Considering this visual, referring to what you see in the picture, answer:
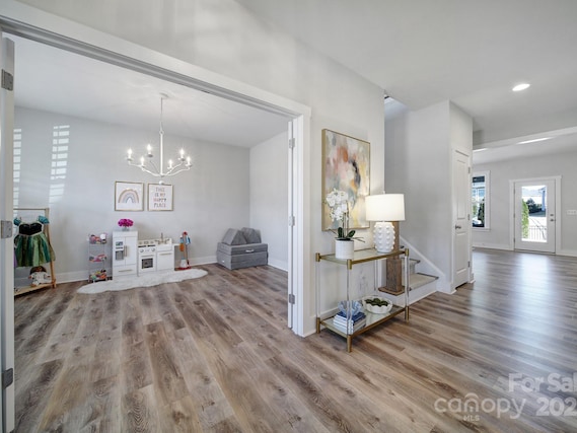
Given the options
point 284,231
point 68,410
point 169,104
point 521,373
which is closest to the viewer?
point 68,410

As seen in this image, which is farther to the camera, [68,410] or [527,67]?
[527,67]

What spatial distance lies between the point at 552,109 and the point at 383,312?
426 centimetres

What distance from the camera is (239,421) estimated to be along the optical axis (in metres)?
1.29

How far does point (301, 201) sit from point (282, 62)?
1252 millimetres

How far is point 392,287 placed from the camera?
2.85m

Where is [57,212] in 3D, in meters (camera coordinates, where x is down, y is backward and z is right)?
(-0.07, -3.82, -3.78)

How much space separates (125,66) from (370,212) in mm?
2356

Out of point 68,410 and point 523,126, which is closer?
point 68,410

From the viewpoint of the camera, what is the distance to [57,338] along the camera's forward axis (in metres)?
2.14

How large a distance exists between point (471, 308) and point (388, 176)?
7.44 feet

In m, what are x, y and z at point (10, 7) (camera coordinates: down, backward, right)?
(-0.97, -1.08, -1.28)

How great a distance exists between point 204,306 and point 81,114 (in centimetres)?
378

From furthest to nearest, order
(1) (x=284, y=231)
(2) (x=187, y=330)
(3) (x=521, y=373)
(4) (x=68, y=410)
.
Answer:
(1) (x=284, y=231) > (2) (x=187, y=330) > (3) (x=521, y=373) > (4) (x=68, y=410)

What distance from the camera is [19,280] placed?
3375 mm

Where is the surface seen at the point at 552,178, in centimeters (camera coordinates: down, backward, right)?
(-102, -630, 716)

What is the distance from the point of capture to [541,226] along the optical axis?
21.4ft

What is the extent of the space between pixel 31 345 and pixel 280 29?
3491 millimetres

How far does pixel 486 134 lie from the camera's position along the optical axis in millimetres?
4473

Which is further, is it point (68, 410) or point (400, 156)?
point (400, 156)

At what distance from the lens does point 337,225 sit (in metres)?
2.47

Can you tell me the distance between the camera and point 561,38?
213cm

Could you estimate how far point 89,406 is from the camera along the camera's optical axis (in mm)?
1394
